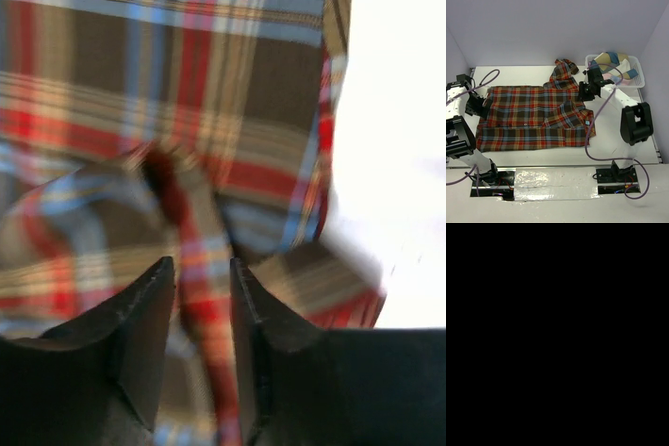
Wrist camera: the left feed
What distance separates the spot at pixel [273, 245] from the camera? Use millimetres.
approximately 214 millimetres
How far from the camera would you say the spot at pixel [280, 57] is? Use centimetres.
approximately 18.9 centimetres
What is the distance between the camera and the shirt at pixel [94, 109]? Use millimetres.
approximately 227 millimetres
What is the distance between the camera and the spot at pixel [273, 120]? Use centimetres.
approximately 20.1 centimetres
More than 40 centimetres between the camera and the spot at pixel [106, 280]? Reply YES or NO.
NO
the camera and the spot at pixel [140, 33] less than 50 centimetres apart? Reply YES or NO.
YES
